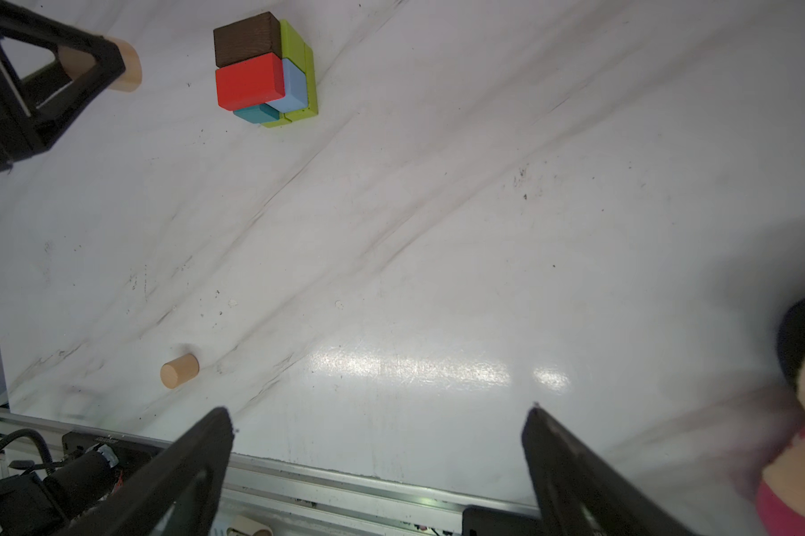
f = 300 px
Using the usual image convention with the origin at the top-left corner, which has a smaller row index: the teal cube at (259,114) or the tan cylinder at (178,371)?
the teal cube

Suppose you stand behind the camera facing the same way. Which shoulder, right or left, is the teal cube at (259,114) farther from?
right

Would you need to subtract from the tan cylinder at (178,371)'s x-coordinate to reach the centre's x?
no

